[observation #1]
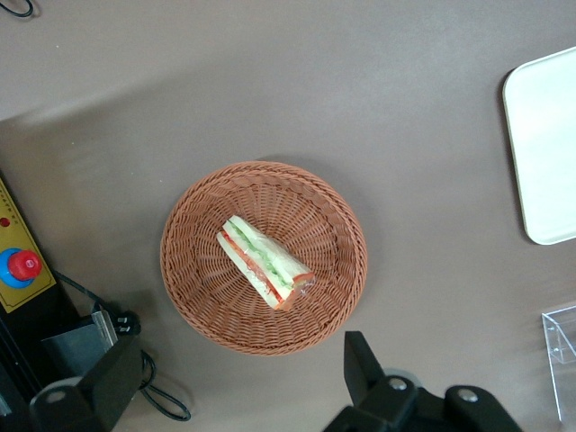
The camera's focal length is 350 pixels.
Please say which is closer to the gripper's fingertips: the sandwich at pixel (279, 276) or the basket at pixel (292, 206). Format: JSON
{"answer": "sandwich"}
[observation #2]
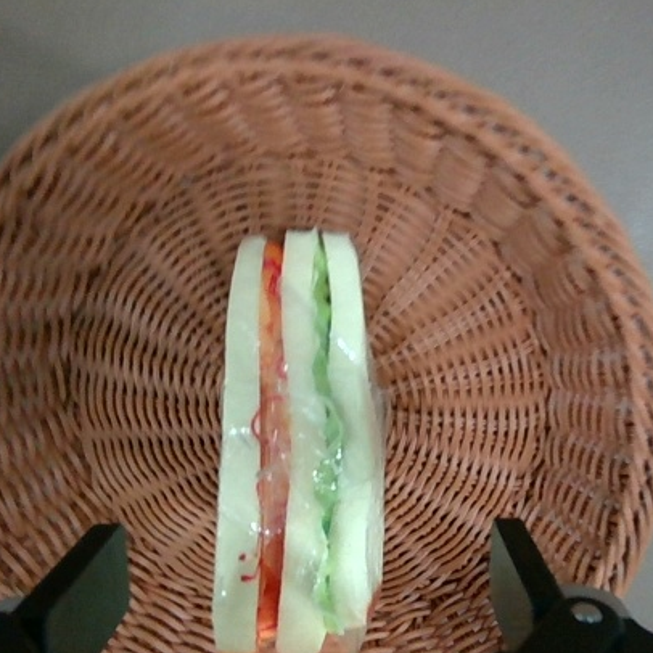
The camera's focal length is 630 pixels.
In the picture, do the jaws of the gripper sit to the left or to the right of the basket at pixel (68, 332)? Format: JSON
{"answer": "right"}
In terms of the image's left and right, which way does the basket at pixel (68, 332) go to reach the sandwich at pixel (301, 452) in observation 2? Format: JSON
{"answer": "right"}
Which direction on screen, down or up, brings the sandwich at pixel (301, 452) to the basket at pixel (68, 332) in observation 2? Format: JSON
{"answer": "up"}
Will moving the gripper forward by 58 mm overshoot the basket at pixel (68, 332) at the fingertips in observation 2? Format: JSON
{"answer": false}
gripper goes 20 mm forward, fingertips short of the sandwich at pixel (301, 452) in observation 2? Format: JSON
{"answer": true}
